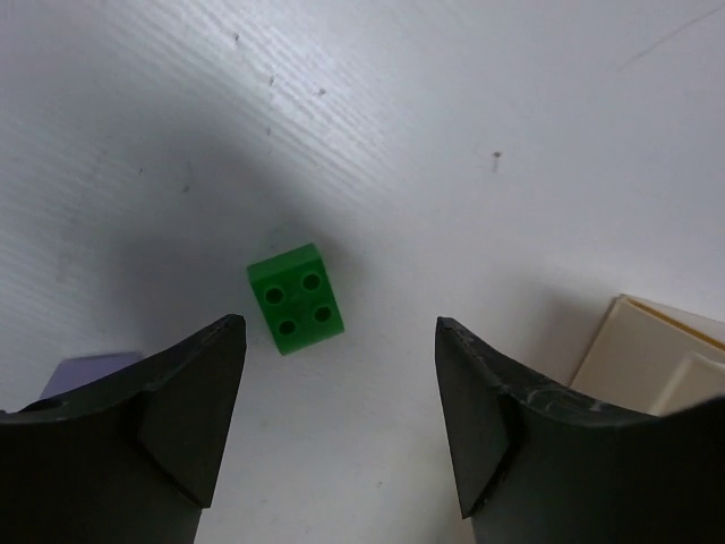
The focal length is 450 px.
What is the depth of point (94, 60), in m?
0.155
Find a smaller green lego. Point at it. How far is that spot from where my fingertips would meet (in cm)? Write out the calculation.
Where the fingertips would meet: pixel (337, 326), depth ≈ 14.9 cm
Smaller green lego: pixel (290, 283), depth ≈ 18.5 cm
Forward = object depth - fingertip depth = 18.5 - 14.9 = 3.6 cm
Right of the fingertips ≈ -2.1 cm
Down from the fingertips ≈ -1.4 cm
Total distance = √(forward² + right² + down²) = √(3.6² + (-2.1)² + (-1.4)²) = 4.4 cm
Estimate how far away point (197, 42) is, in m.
0.161
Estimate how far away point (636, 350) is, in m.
0.248
